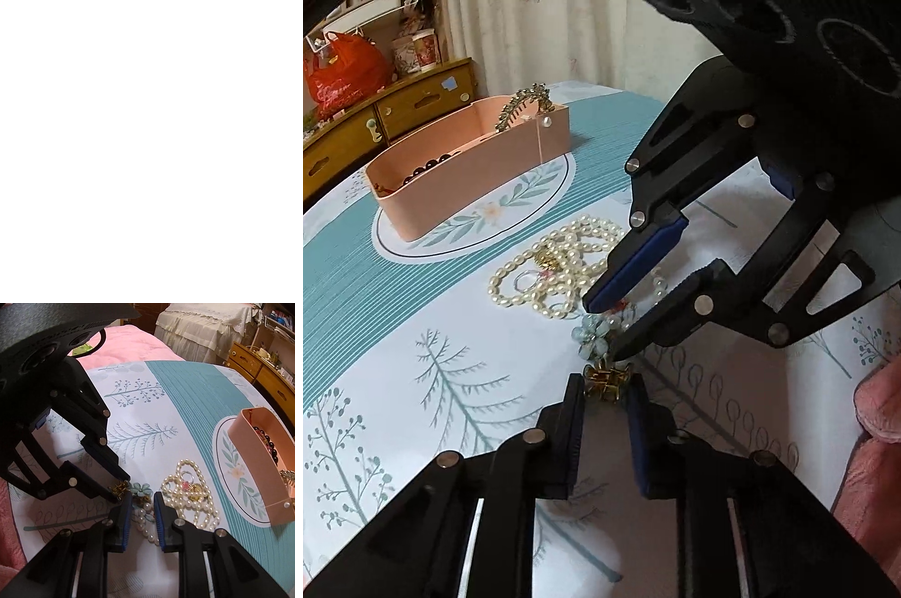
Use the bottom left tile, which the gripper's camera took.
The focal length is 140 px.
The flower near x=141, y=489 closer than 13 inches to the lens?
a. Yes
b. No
a
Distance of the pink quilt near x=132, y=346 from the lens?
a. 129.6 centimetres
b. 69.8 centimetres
b
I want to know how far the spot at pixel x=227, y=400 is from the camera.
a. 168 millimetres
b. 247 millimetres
b
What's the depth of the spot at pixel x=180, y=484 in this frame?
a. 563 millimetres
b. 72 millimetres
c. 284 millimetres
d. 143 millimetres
d
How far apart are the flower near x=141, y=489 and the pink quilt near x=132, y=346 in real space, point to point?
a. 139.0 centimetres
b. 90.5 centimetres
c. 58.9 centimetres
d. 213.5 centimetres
b
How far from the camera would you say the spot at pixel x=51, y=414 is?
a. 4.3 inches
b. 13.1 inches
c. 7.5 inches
c
